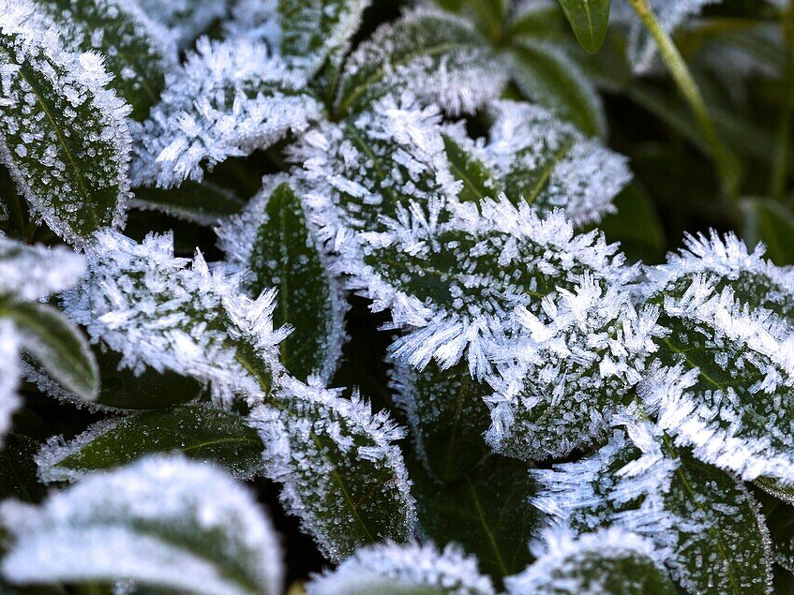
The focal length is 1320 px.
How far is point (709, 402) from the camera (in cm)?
17.5
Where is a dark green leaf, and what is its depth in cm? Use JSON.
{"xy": [156, 439], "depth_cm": 17.7}
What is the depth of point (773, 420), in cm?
17.3
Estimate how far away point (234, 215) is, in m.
0.20
